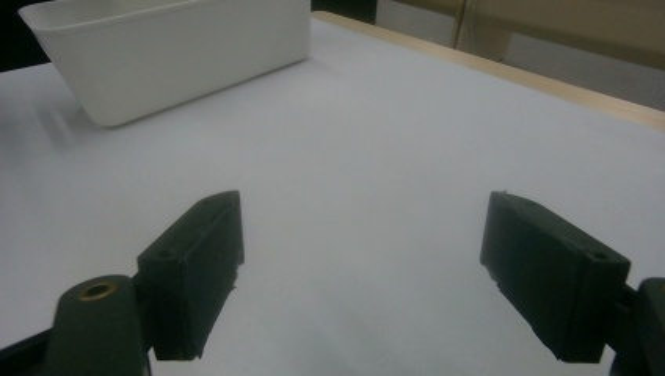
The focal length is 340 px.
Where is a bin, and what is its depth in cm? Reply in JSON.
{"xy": [173, 55], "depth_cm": 32.7}
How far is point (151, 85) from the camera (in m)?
0.328
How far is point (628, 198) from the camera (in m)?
0.254
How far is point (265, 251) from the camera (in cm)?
22.1
